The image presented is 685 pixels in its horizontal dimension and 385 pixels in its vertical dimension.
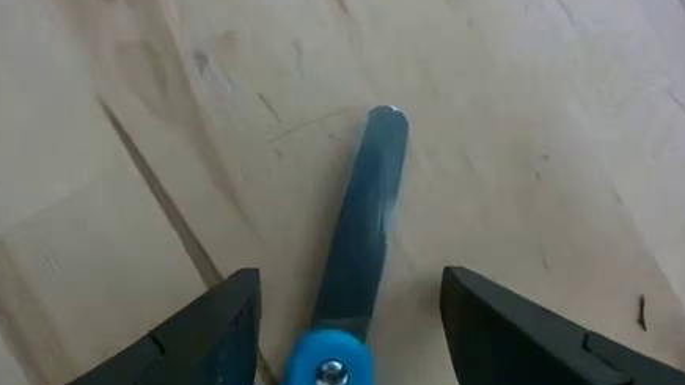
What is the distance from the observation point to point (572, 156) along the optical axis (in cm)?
11.1

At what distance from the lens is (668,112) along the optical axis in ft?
0.371

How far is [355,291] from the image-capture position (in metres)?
0.104

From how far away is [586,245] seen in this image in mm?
111

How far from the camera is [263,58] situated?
0.348 ft

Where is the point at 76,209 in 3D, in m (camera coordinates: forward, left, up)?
(0.102, 0.055, -0.004)

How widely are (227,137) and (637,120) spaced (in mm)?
87

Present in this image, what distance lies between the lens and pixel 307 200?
10.6 centimetres

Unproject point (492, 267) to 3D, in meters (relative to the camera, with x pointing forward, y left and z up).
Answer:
(0.109, -0.031, -0.016)

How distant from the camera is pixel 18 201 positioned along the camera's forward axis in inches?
3.97

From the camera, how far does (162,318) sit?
0.103 metres

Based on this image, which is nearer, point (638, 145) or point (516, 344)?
point (516, 344)

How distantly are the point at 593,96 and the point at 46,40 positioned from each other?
115 mm

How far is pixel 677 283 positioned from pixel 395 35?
0.264 feet

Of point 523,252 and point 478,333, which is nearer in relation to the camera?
point 478,333

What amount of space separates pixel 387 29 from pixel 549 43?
0.113ft
